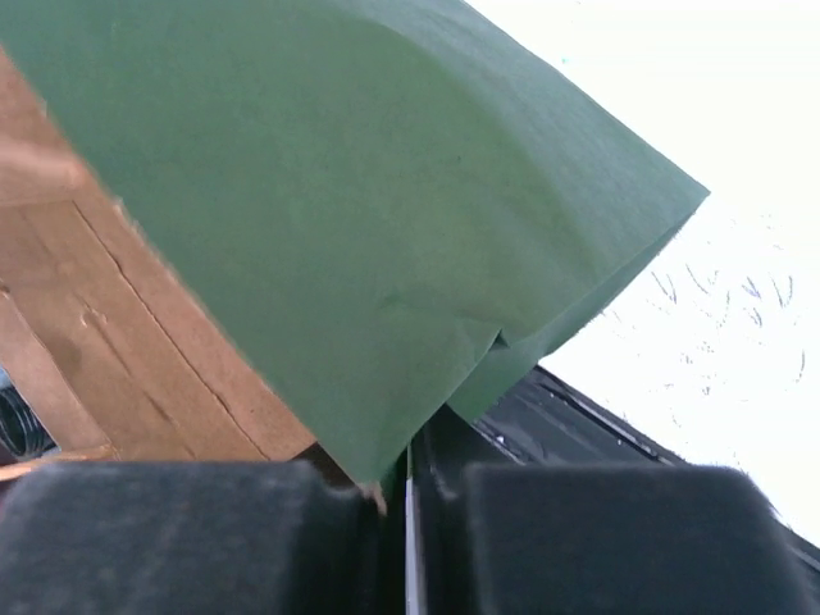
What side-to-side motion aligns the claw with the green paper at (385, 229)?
left: 0.5 cm
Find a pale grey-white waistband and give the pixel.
No pale grey-white waistband in view, so I can't say.
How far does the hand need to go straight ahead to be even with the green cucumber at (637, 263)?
I can't tell, because I don't see any green cucumber.
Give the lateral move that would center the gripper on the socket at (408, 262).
I can't spot any socket.
